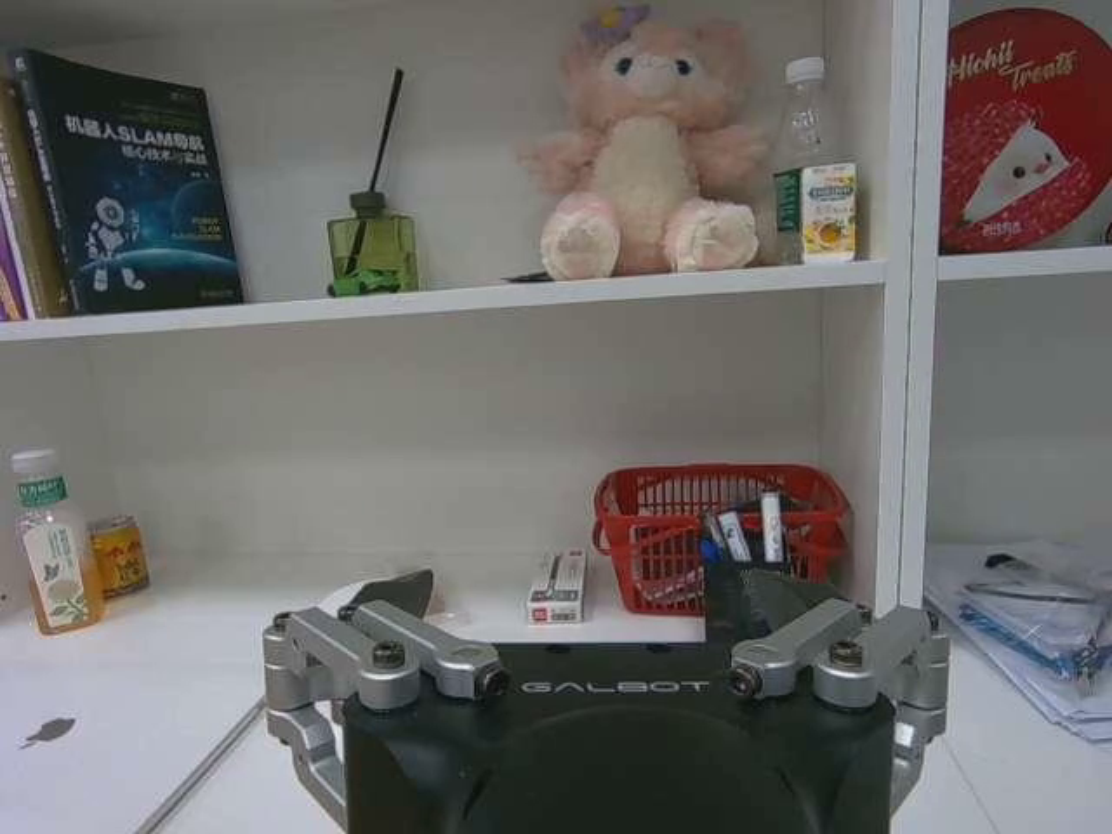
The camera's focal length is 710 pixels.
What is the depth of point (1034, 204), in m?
0.671
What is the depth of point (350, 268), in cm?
83.0
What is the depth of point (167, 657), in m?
0.711
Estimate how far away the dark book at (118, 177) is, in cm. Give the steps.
Actual span ≈ 19.3 cm
Opposite edges: (45, 193), (215, 158)
Apparent span = sqrt((215 - 45)^2 + (193 - 158)^2) = 174 px
Distance = focal length * actual span / apparent span = 710 * 19.3 / 174 = 78.8 cm
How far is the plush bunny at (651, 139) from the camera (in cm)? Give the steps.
Actual span ≈ 21.0 cm
Opposite edges: (531, 148), (753, 133)
Apparent span = sqrt((753 - 531)^2 + (148 - 133)^2) = 223 px
Distance = focal length * actual span / apparent span = 710 * 21.0 / 223 = 66.9 cm
